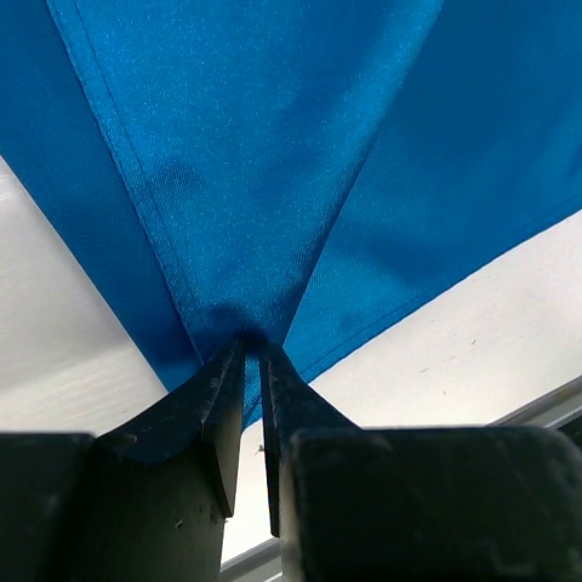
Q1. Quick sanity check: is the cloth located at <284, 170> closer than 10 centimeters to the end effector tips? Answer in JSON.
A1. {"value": true}

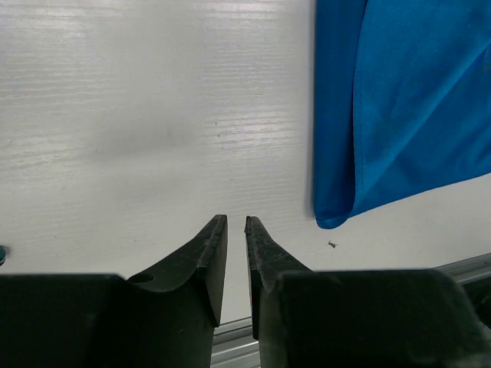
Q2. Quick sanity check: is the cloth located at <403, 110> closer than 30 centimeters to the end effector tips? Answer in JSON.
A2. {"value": true}

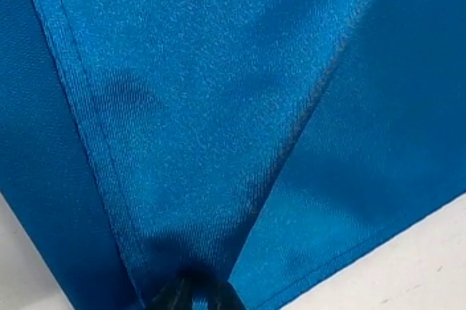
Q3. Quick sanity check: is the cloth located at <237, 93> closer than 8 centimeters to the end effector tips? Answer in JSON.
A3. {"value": true}

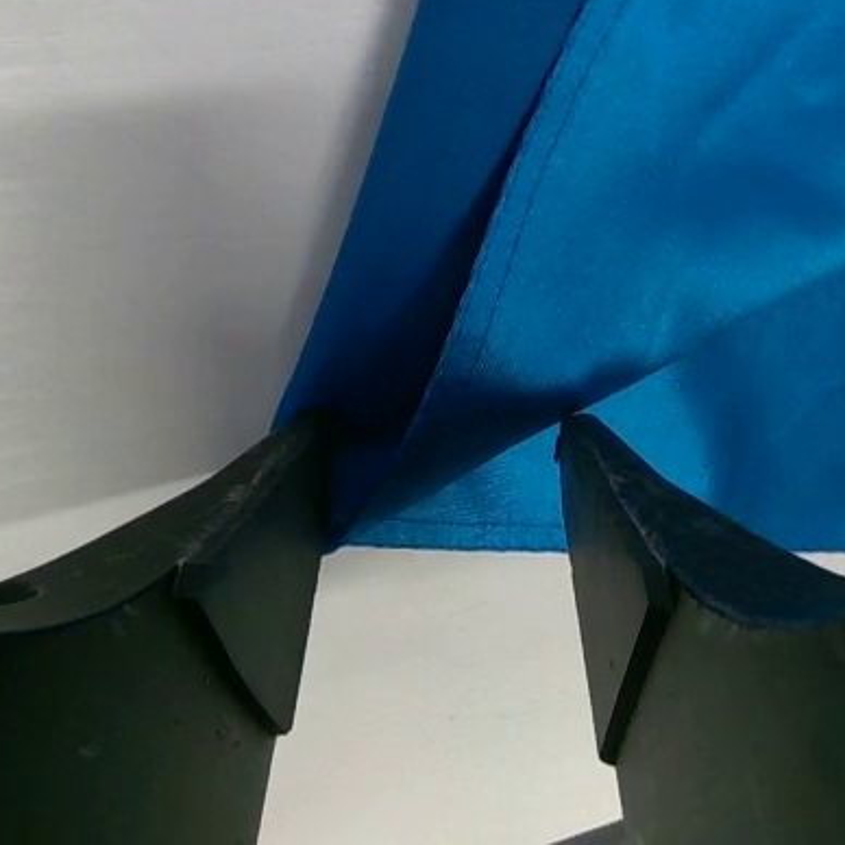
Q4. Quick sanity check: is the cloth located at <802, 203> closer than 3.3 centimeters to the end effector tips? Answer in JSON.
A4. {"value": false}

